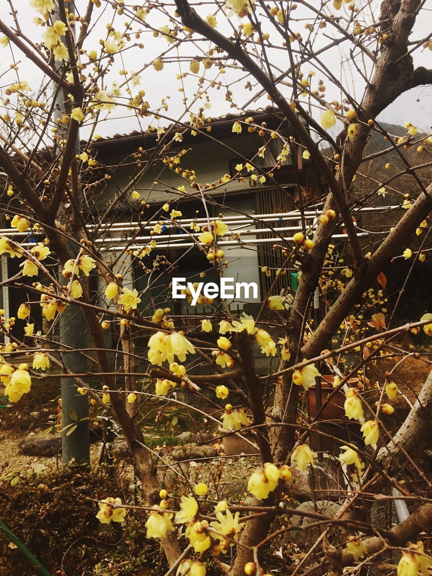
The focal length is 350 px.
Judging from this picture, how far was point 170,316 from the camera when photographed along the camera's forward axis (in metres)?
1.30

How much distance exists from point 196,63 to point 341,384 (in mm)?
1160

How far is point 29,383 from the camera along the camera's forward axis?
1010mm

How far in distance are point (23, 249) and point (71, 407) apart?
194 centimetres

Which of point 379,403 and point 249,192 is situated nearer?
point 379,403

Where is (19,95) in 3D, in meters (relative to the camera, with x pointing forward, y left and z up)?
(2.51, 1.42, 1.39)

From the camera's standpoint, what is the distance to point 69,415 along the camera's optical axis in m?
2.83

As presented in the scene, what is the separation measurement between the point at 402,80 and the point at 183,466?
3669 mm

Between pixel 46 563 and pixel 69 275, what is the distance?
2.12 m

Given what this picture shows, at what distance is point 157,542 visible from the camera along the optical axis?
2279mm

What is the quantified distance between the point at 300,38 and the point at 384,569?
203cm

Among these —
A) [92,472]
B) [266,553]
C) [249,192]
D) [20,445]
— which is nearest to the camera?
[266,553]

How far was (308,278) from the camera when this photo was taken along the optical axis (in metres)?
1.56

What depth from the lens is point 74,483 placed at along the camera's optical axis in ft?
8.45

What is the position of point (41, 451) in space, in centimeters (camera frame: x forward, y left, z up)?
(421, 211, -198)

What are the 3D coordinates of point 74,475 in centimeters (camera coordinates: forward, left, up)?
(261, 106, -141)

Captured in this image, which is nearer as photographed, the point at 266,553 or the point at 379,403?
the point at 379,403

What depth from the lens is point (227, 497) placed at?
2.57m

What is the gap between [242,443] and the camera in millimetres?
3842

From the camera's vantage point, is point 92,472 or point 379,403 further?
point 92,472

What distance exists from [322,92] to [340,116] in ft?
1.80

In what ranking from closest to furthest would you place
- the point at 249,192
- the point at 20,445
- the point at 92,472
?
the point at 92,472 < the point at 20,445 < the point at 249,192

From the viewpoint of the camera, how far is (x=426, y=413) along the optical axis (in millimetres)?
1544
